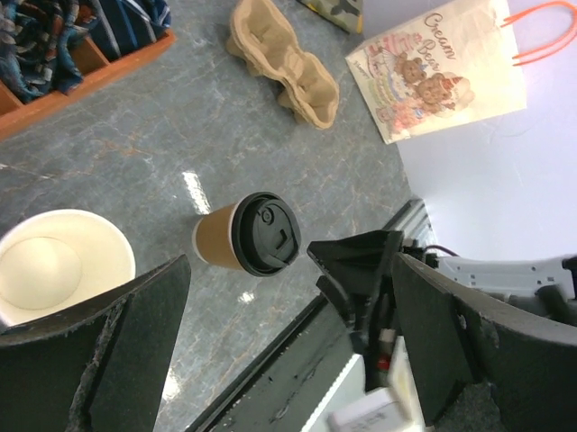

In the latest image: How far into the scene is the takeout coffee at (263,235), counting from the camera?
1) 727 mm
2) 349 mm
2)

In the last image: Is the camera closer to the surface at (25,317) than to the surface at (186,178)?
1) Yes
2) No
1)

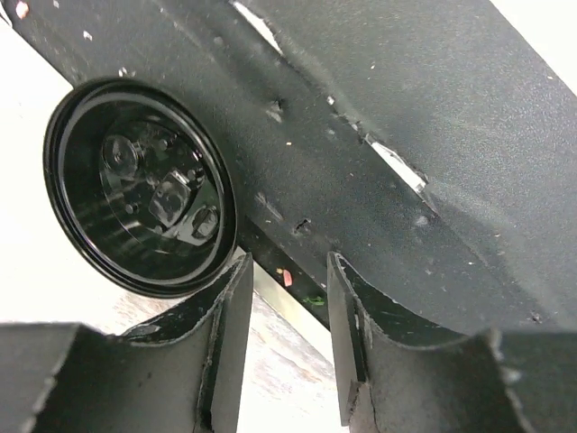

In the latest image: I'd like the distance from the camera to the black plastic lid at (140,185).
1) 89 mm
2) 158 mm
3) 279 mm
2)

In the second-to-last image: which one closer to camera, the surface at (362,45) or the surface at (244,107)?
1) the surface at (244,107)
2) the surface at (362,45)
1)

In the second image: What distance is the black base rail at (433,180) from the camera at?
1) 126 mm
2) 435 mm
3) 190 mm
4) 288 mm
1)

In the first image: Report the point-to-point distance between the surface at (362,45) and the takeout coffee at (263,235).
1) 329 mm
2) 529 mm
2)

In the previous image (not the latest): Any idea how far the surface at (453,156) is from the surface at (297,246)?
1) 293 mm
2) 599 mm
2)

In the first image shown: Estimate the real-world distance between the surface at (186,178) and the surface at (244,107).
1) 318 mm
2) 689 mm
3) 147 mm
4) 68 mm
3)

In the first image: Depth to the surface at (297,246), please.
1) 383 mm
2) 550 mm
1)

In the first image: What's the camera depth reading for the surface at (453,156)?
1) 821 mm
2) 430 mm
1)

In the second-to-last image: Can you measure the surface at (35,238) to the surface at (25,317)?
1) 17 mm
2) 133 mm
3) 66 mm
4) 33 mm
3)

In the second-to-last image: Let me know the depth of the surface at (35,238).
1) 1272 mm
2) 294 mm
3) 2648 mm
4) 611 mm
2)

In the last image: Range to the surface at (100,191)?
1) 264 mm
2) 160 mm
2)

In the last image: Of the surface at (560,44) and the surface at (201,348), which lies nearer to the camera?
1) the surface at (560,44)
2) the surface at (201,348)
2)

